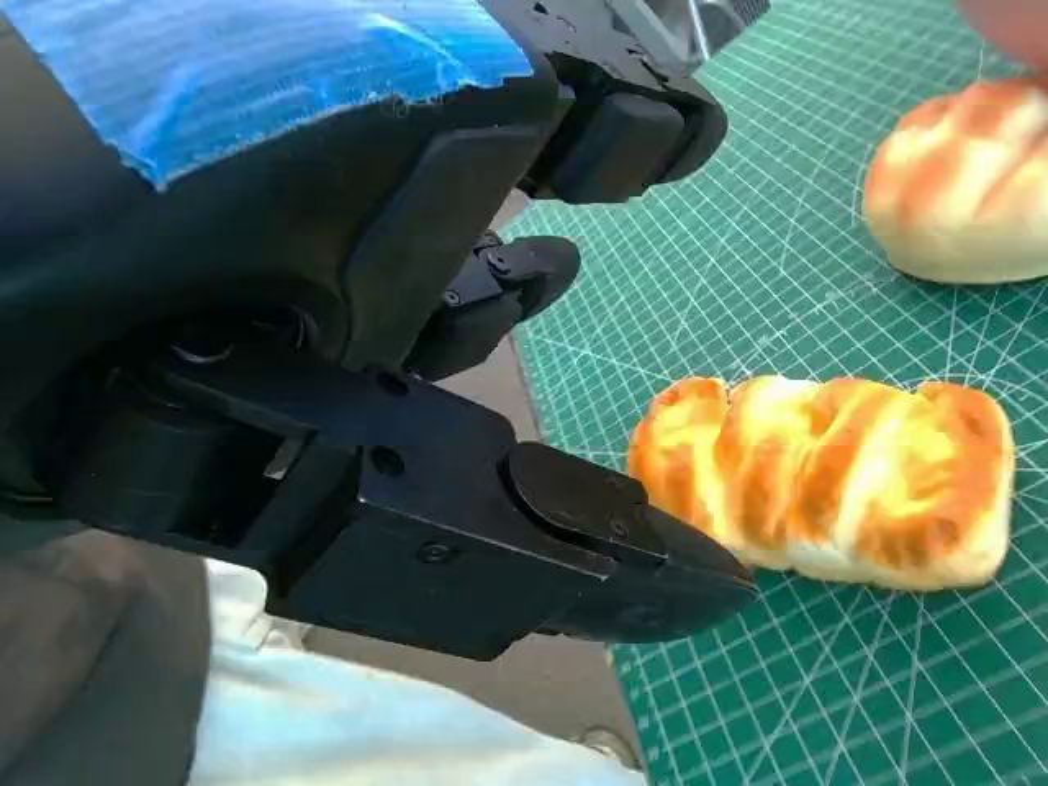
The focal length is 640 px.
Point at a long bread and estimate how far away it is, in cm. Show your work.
Position in the image: (826, 475)
Edges: (631, 471), (1011, 491)
Apparent size = sqrt((1011 - 631)**2 + (491 - 471)**2) = 381 px
Real size ~ 10.3 cm
Depth = focal length * real size / apparent size = 640 * 10.3 / 381 = 17.3 cm
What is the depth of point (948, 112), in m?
0.213
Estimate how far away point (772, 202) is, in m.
0.317
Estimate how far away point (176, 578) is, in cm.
28.7
